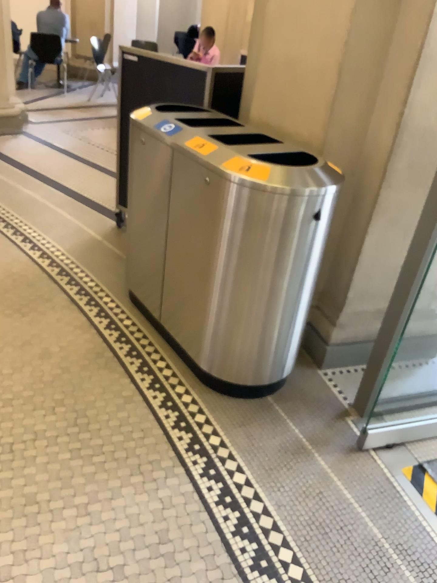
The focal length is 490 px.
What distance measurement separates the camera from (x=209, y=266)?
1923 millimetres

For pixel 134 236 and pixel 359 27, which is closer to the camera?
pixel 359 27

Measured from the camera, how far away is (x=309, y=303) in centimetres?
254

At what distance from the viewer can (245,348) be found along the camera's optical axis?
2020 mm

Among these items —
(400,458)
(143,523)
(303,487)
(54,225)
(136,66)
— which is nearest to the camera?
(143,523)

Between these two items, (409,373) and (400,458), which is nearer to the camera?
(400,458)

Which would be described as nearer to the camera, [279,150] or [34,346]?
[279,150]

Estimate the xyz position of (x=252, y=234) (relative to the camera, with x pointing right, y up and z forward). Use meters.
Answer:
(0.12, 0.20, 1.78)

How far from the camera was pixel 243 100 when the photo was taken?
2.49 meters

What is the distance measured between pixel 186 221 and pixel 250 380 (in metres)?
0.73

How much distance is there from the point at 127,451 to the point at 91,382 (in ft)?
1.37

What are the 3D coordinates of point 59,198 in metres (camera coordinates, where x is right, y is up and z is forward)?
(-1.27, 0.72, 3.88)

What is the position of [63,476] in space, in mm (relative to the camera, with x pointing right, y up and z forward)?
(-548, -655, 1729)

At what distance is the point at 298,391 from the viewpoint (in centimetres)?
229

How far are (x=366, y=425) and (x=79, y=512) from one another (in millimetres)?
1204

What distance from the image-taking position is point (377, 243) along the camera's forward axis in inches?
88.5

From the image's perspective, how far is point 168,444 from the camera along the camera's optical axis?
6.25ft

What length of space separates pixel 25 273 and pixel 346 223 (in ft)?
5.99

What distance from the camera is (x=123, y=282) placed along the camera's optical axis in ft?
9.50

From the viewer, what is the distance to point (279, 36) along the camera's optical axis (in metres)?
2.21

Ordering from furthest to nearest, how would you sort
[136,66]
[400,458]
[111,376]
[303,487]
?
[136,66] → [111,376] → [400,458] → [303,487]

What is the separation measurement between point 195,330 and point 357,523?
37.9 inches

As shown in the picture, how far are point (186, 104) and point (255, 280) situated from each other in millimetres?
1379
